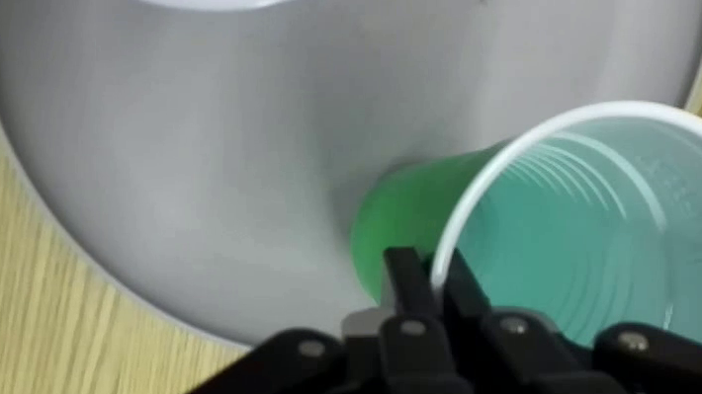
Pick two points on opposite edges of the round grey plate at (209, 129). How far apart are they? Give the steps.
Real span ≈ 26.1 cm
Opposite edges: (0, 123), (689, 91)
Span in the image = √((689 - 0)² + (123 - 91)²) = 690 px
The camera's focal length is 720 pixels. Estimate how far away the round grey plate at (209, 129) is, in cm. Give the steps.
Depth = focal length × real span / span in the image = 720 × 26.1 / 690 = 27.2 cm
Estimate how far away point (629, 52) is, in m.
0.283
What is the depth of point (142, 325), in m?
0.283
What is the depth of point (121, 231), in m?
0.264
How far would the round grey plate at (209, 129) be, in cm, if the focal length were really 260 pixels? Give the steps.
Depth = focal length × real span / span in the image = 260 × 26.1 / 690 = 9.8 cm
